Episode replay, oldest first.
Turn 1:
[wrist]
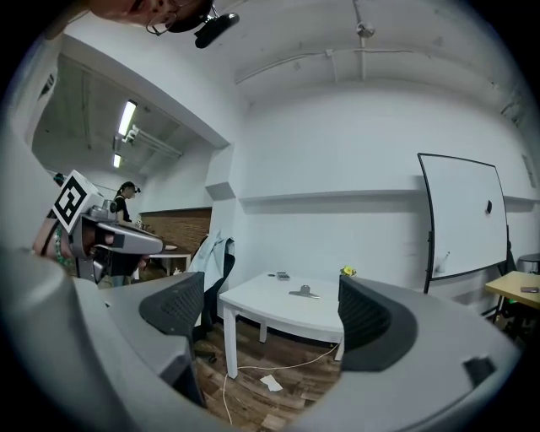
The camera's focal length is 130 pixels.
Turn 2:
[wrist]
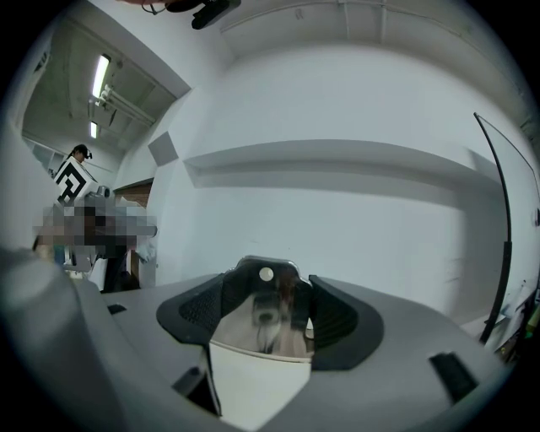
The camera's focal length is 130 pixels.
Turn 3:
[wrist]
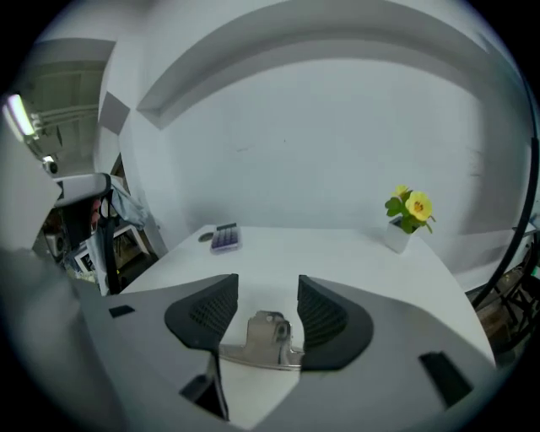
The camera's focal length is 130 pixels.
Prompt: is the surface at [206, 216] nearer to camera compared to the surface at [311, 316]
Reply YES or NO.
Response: NO

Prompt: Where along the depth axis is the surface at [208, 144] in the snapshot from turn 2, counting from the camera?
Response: Looks like 0.66 meters.

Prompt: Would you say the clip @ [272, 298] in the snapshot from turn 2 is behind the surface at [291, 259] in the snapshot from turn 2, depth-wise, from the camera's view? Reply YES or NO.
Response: NO

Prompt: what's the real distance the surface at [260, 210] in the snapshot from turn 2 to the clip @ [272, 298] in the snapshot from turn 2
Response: Close to 0.56 meters.

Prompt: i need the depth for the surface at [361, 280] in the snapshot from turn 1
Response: The camera is 0.06 meters from the surface at [361, 280] in the snapshot from turn 1.

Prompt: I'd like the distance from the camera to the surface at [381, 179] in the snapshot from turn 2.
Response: It's 0.46 meters away.

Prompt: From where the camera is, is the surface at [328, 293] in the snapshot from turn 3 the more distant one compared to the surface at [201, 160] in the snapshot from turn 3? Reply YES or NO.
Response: NO

